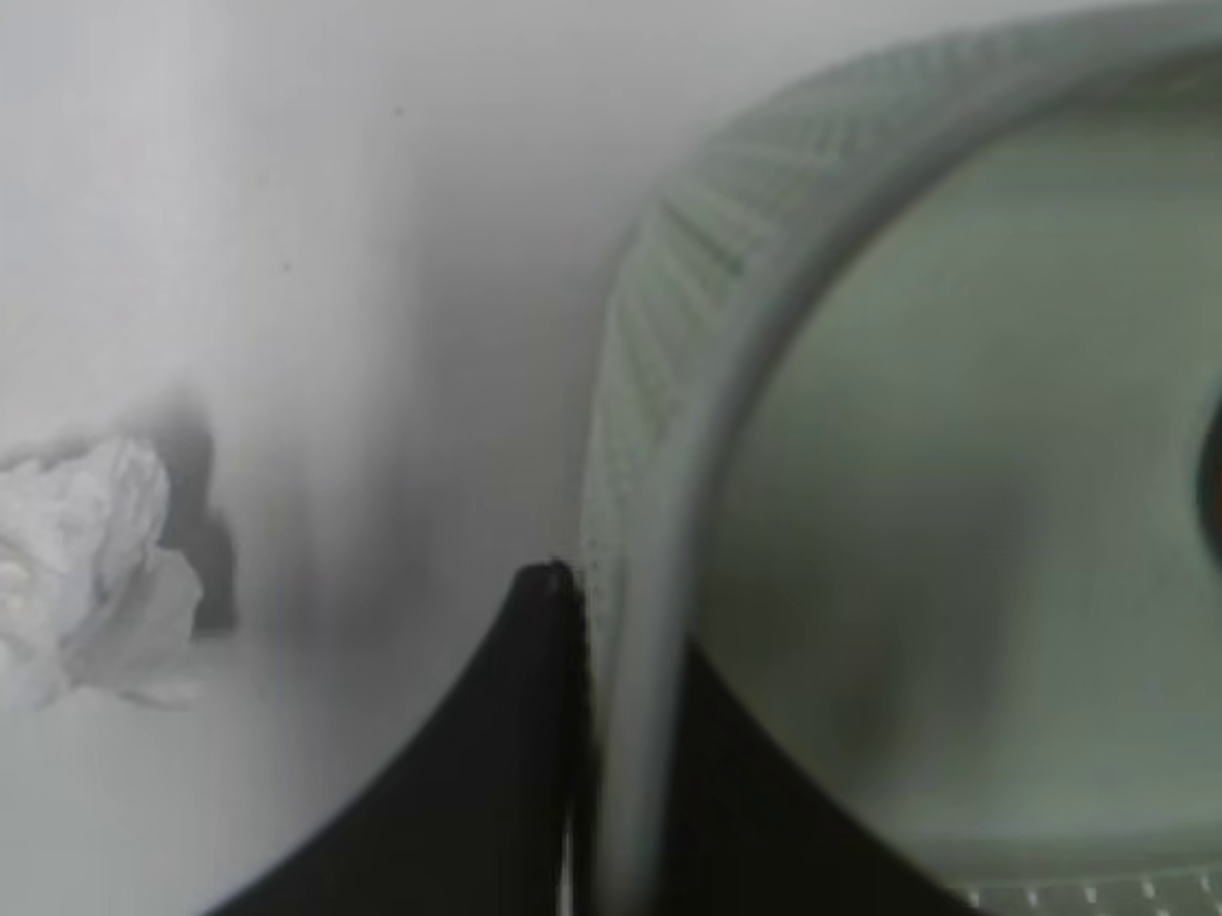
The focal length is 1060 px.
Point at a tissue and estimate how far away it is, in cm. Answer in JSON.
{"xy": [33, 589], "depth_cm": 15.3}
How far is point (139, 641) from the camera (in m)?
0.160
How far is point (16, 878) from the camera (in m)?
0.183
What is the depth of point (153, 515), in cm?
15.4
